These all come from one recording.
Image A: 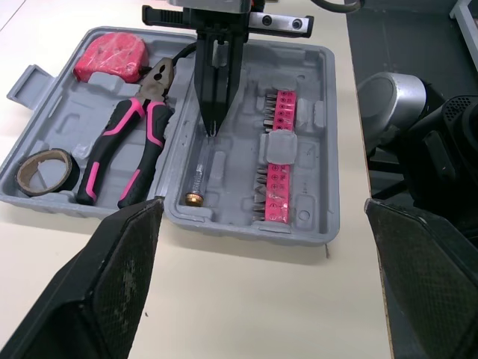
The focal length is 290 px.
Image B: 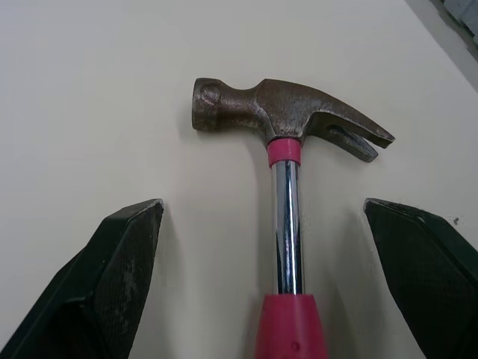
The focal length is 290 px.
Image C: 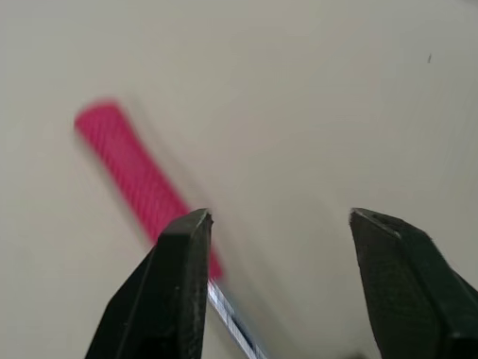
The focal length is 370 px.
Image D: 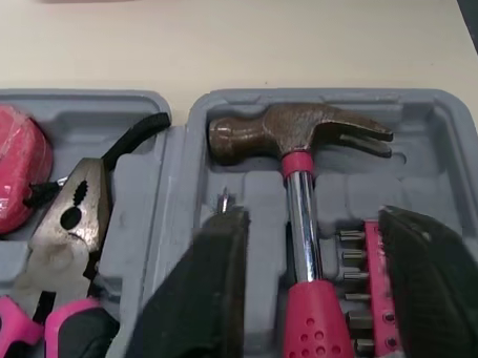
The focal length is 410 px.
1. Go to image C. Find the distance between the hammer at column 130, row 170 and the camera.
around 165 mm
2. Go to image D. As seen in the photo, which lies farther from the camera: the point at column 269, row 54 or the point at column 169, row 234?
the point at column 269, row 54
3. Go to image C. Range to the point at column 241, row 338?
around 150 mm
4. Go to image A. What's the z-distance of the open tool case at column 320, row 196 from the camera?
around 217 mm
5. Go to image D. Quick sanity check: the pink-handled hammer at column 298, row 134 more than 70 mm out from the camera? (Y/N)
Y
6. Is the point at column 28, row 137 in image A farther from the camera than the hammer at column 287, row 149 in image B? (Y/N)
Y
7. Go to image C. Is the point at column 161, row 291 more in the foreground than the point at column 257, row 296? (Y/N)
Y
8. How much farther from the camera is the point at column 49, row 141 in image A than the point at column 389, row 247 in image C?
164 mm
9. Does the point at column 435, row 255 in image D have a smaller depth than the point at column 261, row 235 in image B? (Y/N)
Y
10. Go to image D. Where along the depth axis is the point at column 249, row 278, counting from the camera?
around 141 mm
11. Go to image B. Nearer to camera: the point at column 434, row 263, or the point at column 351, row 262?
the point at column 434, row 263
